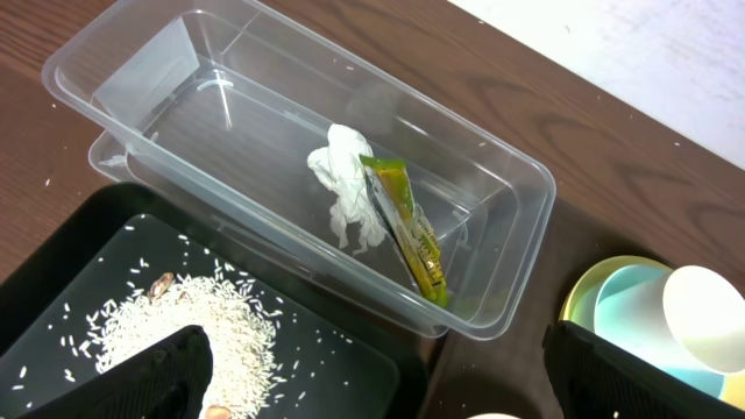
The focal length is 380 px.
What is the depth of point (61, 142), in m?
0.307
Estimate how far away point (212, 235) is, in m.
0.298
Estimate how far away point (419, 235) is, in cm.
30.6
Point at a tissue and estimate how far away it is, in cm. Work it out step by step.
Pixel: (334, 164)
Endpoints: (329, 129), (371, 245)
Size in pixels = sqrt((371 - 329)**2 + (245 - 129)**2) = 123 px
Actual size ~ 10.2 cm
Distance = focal length * actual size / size in pixels = 380 * 10.2 / 123 = 31.5 cm
